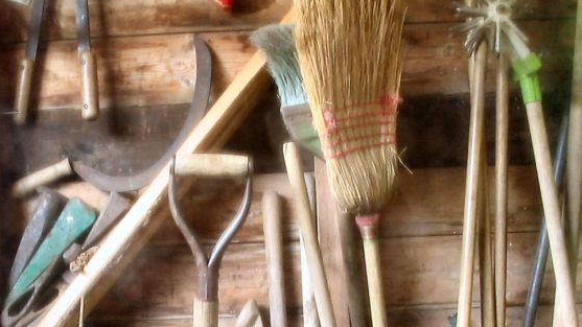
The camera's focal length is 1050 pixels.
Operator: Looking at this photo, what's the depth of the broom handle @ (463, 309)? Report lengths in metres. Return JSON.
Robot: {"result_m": 1.95}
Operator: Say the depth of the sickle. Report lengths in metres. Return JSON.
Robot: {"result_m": 2.07}
